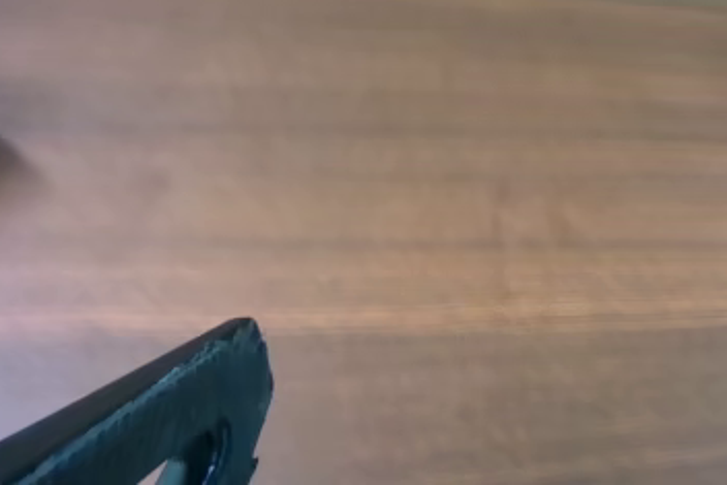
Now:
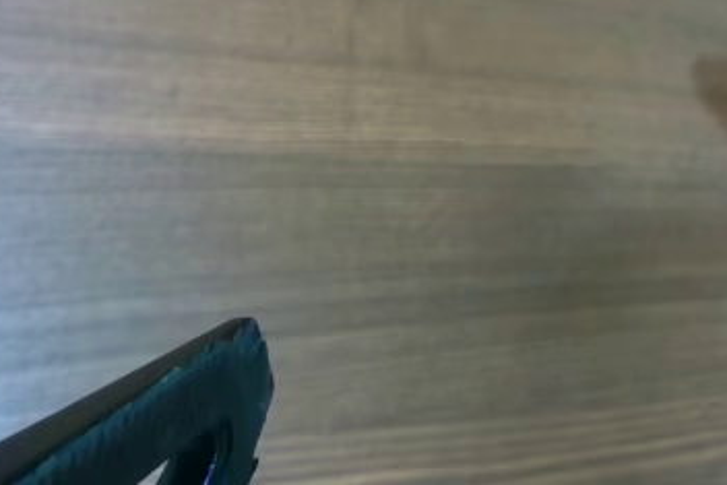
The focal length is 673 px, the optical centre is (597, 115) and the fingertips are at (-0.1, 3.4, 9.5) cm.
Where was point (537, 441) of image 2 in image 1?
out of view
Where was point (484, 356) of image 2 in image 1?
out of view
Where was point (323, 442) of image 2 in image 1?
out of view
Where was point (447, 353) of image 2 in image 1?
out of view
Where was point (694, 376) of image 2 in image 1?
out of view
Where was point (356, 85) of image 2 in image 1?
[505, 266]
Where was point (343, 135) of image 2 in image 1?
[498, 311]
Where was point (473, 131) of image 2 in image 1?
[630, 298]
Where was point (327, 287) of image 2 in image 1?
[496, 467]
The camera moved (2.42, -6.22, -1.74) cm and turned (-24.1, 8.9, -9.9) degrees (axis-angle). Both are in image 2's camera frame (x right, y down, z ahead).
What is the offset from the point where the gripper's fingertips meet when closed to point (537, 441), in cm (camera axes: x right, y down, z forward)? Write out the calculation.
Same point in image 1: out of view, so can't triangulate
Estimated depth ~ 28.4 cm
Right of the camera = (x - centre x) * depth / focal length = (537 - 597) * 28.4 / 673 = -2.5 cm
Down from the camera = (y - centre y) * depth / focal length = (441 - 115) * 28.4 / 673 = 13.8 cm
Offset = (right, down, depth) - fingertips = (-2.5, 13.8, 28.4) - (-0.1, 3.4, 9.5) = (-2.4, 10.4, 18.9) cm
Between the fingers? no
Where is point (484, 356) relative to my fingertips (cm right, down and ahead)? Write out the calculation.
Same point in image 1: out of view, so can't triangulate
Estimated depth ~ 29.3 cm
Right of the camera = (x - centre x) * depth / focal length = (484 - 597) * 29.3 / 673 = -4.9 cm
Down from the camera = (y - centre y) * depth / focal length = (356 - 115) * 29.3 / 673 = 10.5 cm
Offset = (right, down, depth) - fingertips = (-4.9, 10.5, 29.3) - (-0.1, 3.4, 9.5) = (-4.8, 7.1, 19.8) cm
Between the fingers? no
